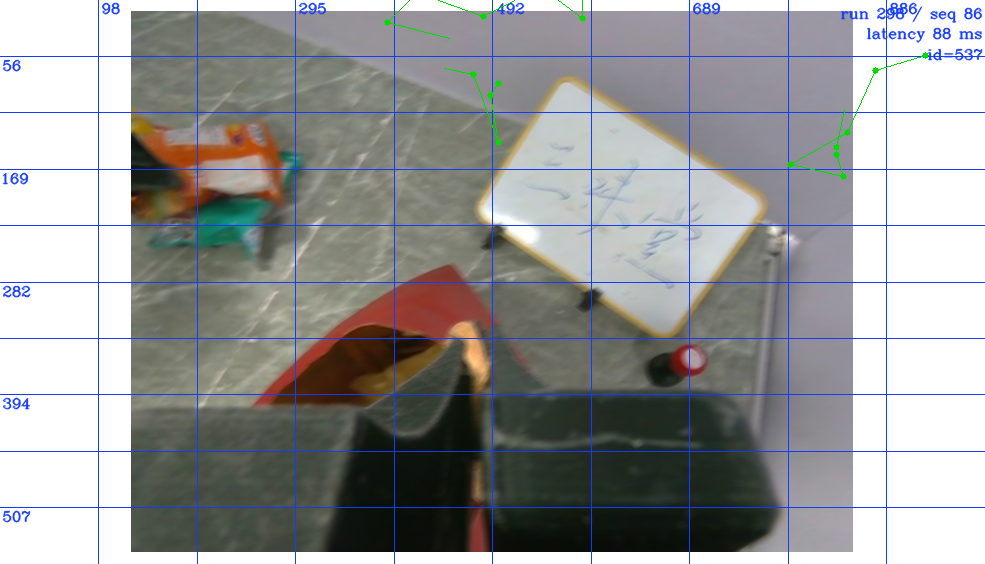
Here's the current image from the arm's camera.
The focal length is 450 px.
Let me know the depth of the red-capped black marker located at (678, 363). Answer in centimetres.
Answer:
49.6 cm
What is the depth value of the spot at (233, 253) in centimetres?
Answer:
54.3 cm
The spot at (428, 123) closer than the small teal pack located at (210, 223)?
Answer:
Nope
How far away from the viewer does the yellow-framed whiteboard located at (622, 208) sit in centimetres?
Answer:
55.0 cm
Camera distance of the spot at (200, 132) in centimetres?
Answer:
52.2 cm
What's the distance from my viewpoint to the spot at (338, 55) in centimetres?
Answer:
69.3 cm
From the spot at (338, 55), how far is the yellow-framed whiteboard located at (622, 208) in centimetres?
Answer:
50.6 cm
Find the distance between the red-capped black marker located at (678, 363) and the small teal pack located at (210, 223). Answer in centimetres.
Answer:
55.8 cm
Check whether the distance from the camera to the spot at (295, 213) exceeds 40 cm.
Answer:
Yep
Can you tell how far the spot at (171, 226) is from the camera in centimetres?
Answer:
51.0 cm
